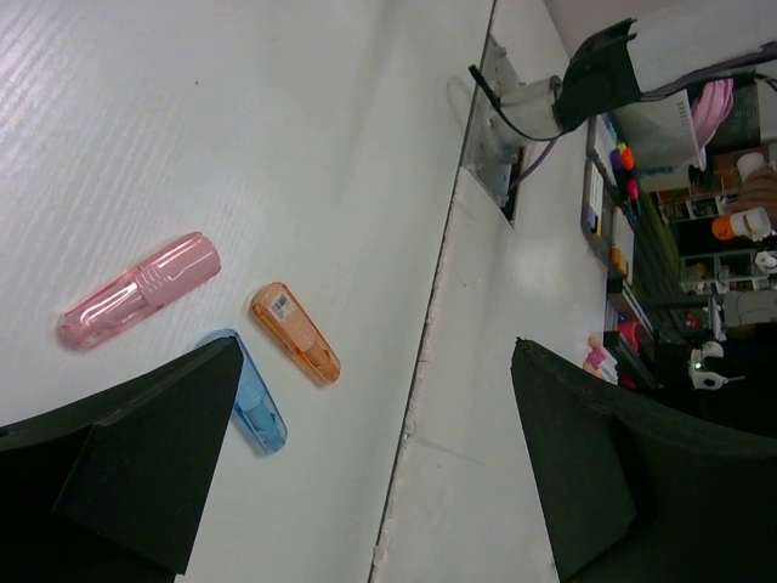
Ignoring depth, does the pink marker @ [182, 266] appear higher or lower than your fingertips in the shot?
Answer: higher
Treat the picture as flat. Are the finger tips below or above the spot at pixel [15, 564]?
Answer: above
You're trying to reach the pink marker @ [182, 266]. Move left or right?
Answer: left
